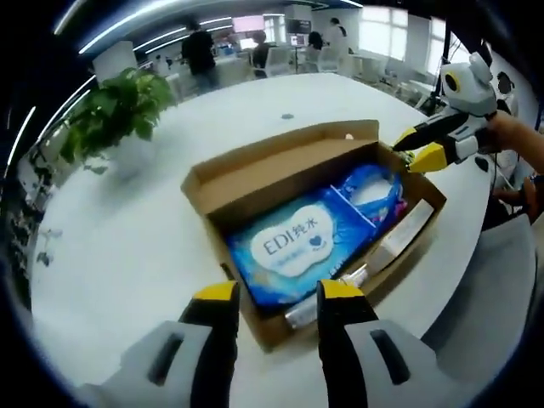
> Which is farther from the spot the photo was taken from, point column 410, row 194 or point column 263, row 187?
point column 410, row 194
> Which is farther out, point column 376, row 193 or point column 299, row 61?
point column 299, row 61
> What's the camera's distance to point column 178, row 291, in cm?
approximately 21.1 cm
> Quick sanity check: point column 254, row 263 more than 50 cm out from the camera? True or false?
false
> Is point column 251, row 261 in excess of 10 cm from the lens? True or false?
true
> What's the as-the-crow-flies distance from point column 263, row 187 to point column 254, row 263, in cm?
approximately 9.1 cm
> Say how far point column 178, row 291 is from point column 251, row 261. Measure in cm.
approximately 12.8 cm
